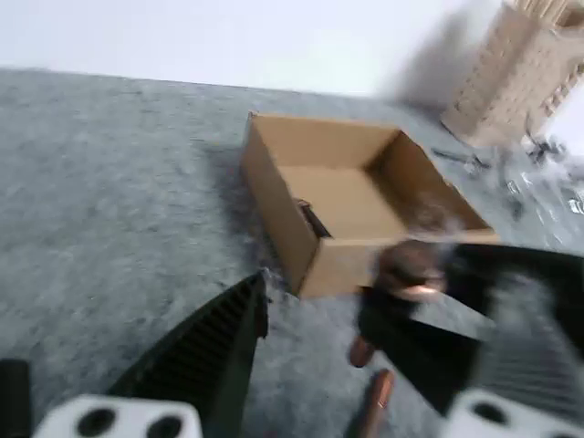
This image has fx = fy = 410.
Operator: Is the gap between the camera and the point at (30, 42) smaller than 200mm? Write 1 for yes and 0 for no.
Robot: 0
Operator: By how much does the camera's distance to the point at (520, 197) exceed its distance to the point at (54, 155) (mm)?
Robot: 168mm.
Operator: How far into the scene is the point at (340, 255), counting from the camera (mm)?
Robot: 242mm.
